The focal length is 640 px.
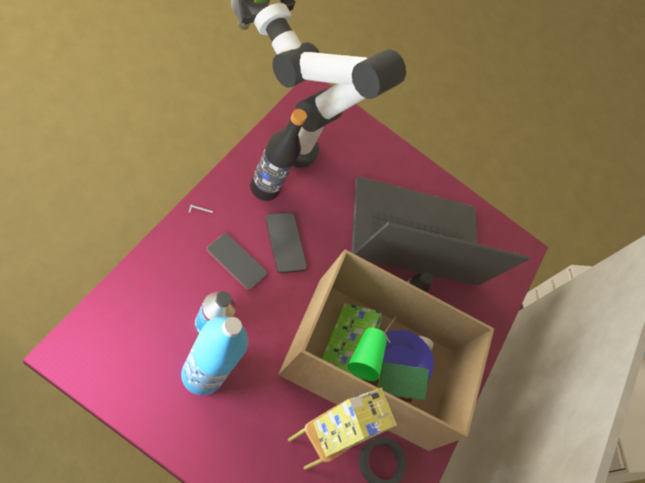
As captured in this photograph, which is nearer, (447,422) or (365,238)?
(447,422)

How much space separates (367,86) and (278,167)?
28.3 cm

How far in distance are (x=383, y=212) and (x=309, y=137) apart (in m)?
0.281

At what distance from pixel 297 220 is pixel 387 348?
38.7 cm

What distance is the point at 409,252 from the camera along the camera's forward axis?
1.509m

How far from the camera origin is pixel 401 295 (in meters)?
1.436

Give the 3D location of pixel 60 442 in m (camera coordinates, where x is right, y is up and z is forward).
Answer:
(-0.781, -0.600, 1.895)

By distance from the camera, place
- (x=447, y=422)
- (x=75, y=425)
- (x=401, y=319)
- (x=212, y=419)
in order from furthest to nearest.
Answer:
(x=75, y=425), (x=401, y=319), (x=447, y=422), (x=212, y=419)

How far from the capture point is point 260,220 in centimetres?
154.6

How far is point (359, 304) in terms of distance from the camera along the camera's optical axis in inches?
60.14

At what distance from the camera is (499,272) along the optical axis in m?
1.564

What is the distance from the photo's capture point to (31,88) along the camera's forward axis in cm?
239.3

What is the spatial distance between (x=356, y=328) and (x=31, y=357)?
0.673 meters

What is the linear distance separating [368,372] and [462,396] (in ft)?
0.701

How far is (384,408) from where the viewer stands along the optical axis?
106.9 cm

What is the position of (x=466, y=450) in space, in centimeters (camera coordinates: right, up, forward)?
(39.1, -56.9, 172.6)

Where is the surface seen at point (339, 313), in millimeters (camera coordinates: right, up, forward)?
(39, -170, 1498)

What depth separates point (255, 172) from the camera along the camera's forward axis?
1.527m

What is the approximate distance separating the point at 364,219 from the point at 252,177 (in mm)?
304

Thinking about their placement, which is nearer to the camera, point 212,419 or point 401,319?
point 212,419

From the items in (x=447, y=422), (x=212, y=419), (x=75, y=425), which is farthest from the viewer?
(x=75, y=425)

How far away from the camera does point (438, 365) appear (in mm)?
1523

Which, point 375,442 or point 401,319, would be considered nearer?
point 375,442
